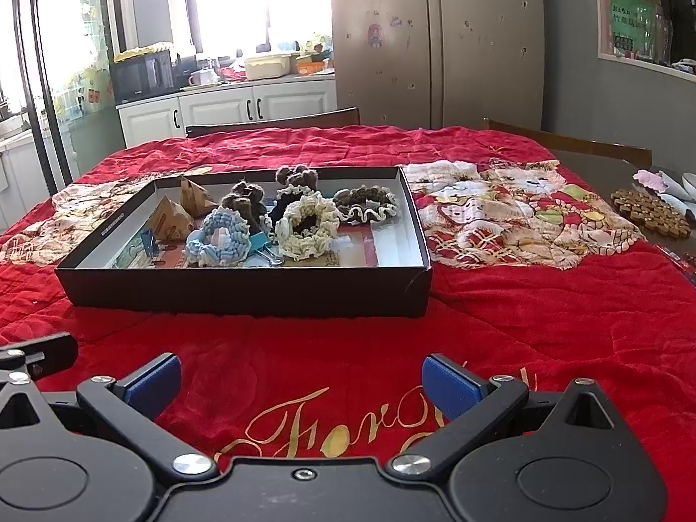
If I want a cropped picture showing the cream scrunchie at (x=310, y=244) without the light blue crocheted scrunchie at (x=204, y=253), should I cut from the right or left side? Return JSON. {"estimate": "left"}
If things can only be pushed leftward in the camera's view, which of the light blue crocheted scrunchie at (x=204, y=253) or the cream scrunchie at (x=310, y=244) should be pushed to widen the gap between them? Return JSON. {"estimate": "the light blue crocheted scrunchie"}
